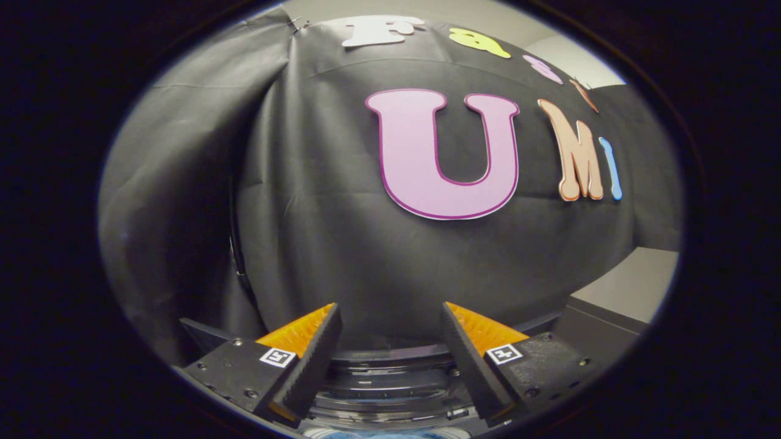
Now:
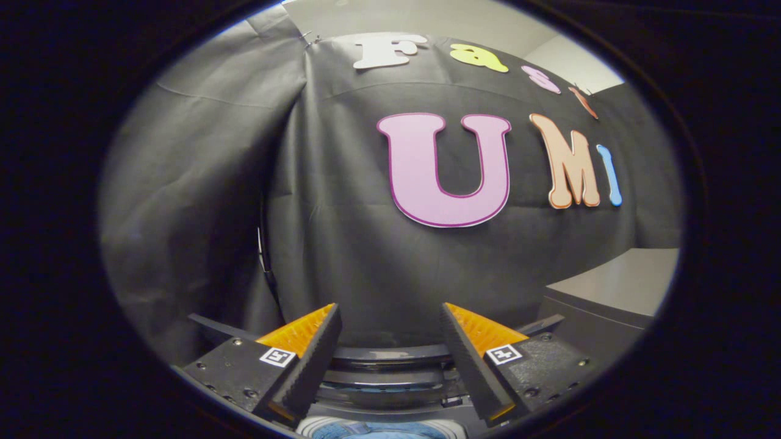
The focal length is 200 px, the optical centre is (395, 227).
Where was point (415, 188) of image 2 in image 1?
[411, 172]
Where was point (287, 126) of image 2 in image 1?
[261, 108]
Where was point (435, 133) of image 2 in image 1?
[435, 111]
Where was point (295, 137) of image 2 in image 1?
[269, 119]
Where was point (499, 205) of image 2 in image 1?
[507, 195]
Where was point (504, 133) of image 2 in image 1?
[512, 115]
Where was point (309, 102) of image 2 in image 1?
[290, 81]
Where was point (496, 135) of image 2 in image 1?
[503, 117]
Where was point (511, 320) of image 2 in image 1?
[512, 320]
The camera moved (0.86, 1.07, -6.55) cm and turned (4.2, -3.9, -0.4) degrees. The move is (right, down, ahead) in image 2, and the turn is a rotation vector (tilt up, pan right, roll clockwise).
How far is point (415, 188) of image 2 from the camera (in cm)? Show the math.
In image 1: (411, 172)
Lens distortion: too large to triangulate
Depth by eye ≈ 39.1 cm
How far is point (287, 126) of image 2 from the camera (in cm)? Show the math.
In image 1: (261, 108)
Lens distortion: too large to triangulate
Depth by eye ≈ 36.4 cm
